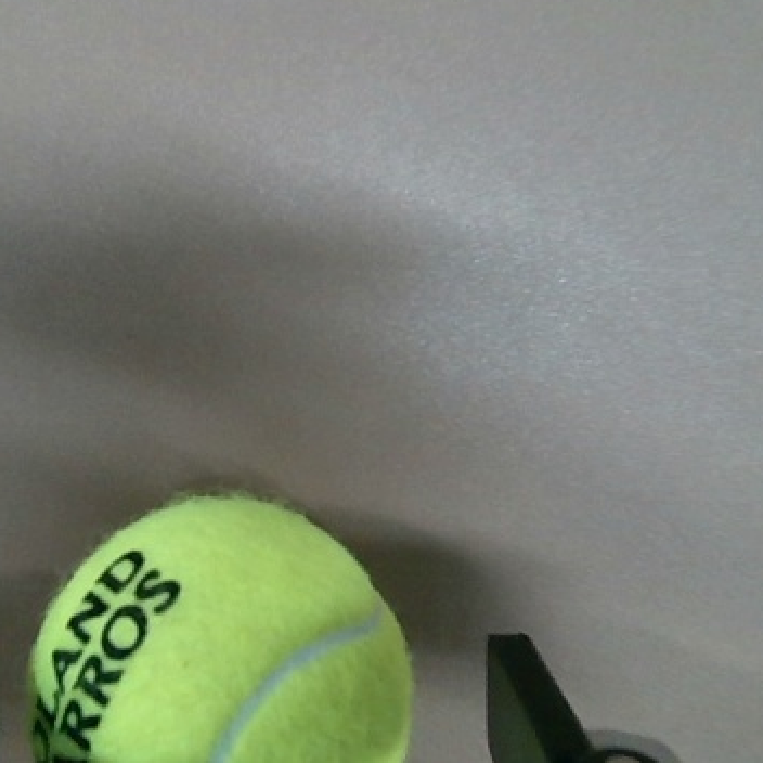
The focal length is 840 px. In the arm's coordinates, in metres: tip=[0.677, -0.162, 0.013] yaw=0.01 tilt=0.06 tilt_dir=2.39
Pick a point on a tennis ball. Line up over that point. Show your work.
Tennis ball: at (222, 679)
Where the gripper would land: (242, 657)
Offset right in the image ~ 0.001 m
Offset up in the image ~ 0.015 m, after correcting for the viewing angle (in raw pixels, the point is below the landing spot)
Image right, in the arm's axes = (cos(yaw), sin(yaw)) = (cos(0.01), sin(0.01)) = (1.000, 0.010)
Image up, in the arm's axes = (-sin(yaw), cos(yaw)) = (-0.010, 1.000)
Move = offset right * image right + offset up * image up = 0.001 * (1.000, 0.010) + 0.015 * (-0.010, 1.000) = (0.001, 0.015) m
Target = tip + move = (0.677, -0.162) + (0.001, 0.015) = (0.678, -0.147) m
Distance to move = sqrt(0.001**2 + 0.015**2) = 0.015 m
Lined up before the move (within 0.02 m)? 0.015 < 0.02, so yes
